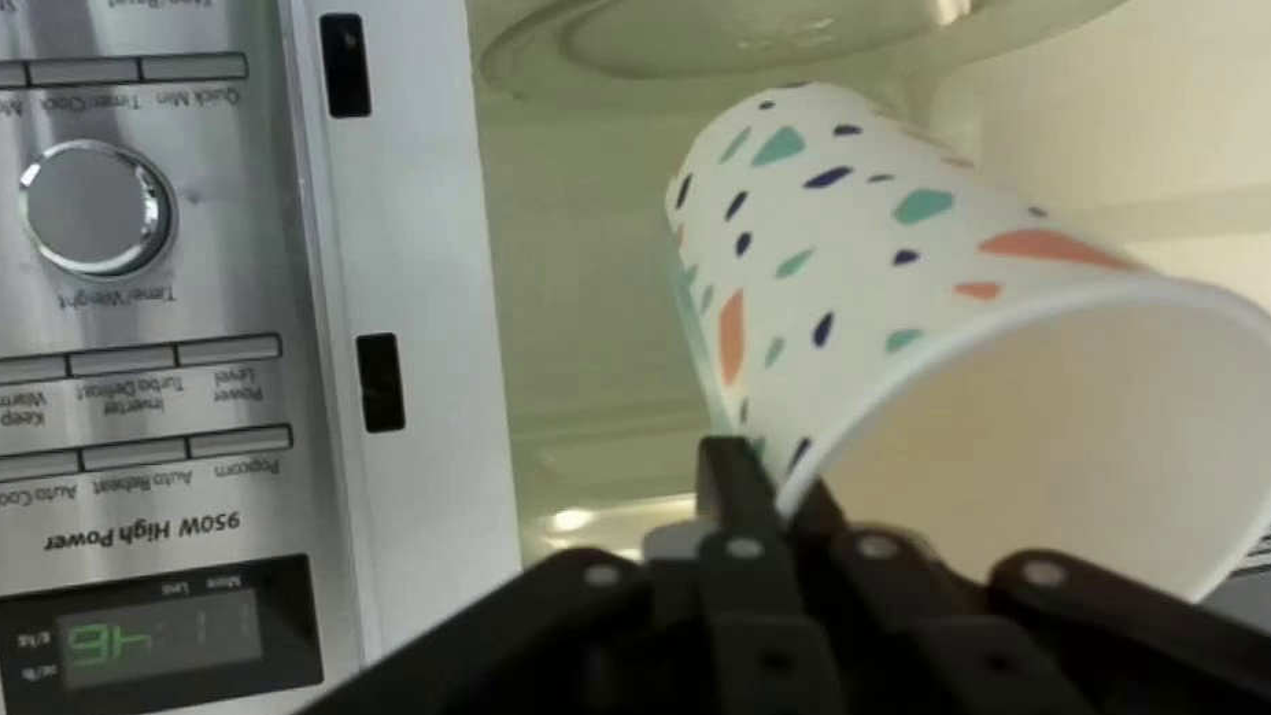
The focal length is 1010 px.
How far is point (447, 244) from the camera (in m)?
0.27
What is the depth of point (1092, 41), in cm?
47.6
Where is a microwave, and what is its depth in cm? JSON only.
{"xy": [420, 233], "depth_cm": 27.0}
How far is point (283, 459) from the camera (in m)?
0.23
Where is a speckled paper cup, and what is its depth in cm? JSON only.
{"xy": [872, 239], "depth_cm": 16.6}
